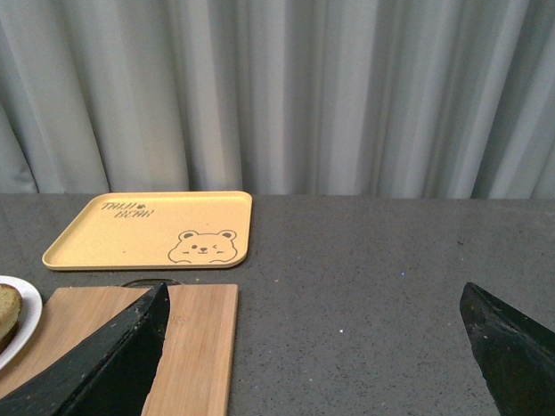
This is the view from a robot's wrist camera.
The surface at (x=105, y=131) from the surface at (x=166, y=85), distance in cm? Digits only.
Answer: 15.9
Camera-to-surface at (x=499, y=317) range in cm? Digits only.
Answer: 8.3
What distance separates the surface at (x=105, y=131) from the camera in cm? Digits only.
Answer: 69.1
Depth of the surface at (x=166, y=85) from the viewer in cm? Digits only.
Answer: 64.5
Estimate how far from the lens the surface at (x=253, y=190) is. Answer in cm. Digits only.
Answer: 77.7
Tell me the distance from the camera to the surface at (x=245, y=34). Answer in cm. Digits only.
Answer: 62.7
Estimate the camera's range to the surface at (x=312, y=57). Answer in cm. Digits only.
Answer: 64.3
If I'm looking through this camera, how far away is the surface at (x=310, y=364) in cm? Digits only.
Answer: 38.2
